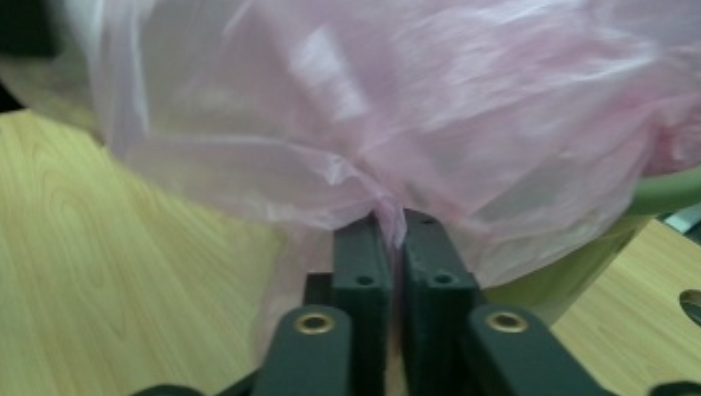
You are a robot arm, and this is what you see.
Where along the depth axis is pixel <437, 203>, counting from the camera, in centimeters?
10.8 centimeters
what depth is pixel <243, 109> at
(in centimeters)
11.6 centimeters
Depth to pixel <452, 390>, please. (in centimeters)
7.9 centimeters
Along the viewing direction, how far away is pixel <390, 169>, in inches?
4.2 inches
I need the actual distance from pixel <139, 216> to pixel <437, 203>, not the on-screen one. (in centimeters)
33.4 centimeters
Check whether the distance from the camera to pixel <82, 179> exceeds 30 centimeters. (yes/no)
yes
